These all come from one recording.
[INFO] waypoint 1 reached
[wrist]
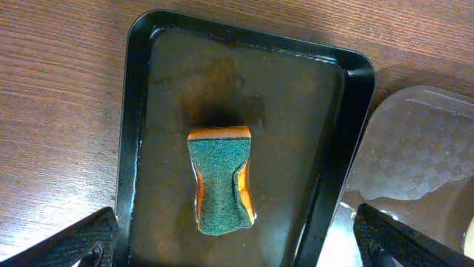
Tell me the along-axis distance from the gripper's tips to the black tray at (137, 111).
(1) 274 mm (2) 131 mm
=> 2
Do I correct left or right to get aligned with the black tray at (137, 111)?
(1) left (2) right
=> 1
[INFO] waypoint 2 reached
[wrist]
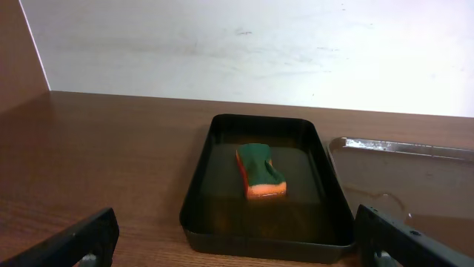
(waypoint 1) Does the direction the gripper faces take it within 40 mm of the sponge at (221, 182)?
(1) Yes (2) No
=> 2
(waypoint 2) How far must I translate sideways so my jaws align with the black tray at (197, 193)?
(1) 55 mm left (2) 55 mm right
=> 1
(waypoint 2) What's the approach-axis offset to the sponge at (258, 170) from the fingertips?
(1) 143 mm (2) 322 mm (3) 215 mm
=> 3
